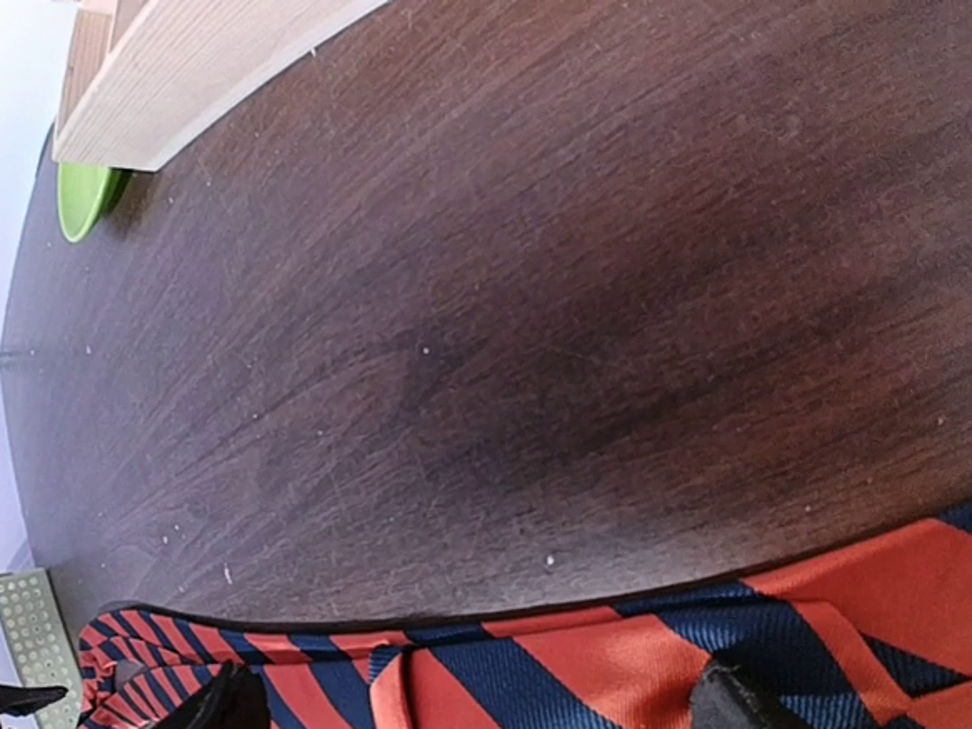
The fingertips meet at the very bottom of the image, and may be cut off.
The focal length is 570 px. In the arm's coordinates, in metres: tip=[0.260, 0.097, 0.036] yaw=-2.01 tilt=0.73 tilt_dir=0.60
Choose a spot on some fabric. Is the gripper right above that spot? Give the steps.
Fabric: pixel (869, 634)
Going straight down, the gripper lands at: (550, 644)
Offset right in the image ≈ 0.063 m
Offset up in the image ≈ 0.014 m
Image right, in the arm's axes = (cos(yaw), sin(yaw)) = (cos(-2.01), sin(-2.01)) = (-0.425, -0.905)
Image up, in the arm's axes = (-sin(yaw), cos(yaw)) = (0.905, -0.425)
Move = offset right × image right + offset up × image up = 0.063 × (-0.425, -0.905) + 0.014 × (0.905, -0.425) = (-0.014, -0.063) m
New position = tip + move = (0.260, 0.097) + (-0.014, -0.063) = (0.246, 0.034) m
Length of the move = √((-0.014)² + (-0.063)²) = 0.065 m
Lined up (within 0.02 m)? 0.065 ≥ 0.02, so no
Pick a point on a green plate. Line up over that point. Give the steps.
Green plate: pixel (87, 191)
Going straight down, the gripper lands at: (550, 644)
Offset right in the image ≈ -0.313 m
Offset up in the image ≈ 0.175 m
Image right, in the arm's axes = (cos(yaw), sin(yaw)) = (cos(-2.01), sin(-2.01)) = (-0.425, -0.905)
Image up, in the arm's axes = (-sin(yaw), cos(yaw)) = (0.905, -0.425)
Move = offset right × image right + offset up × image up = -0.313 × (-0.425, -0.905) + 0.175 × (0.905, -0.425) = (0.291, 0.209) m
New position = tip + move = (0.260, 0.097) + (0.291, 0.209) = (0.551, 0.306) m
Length of the move = √(0.291² + 0.209²) = 0.358 m
Lined up to begin with (within 0.02 m)? 0.358 ≥ 0.02, so no
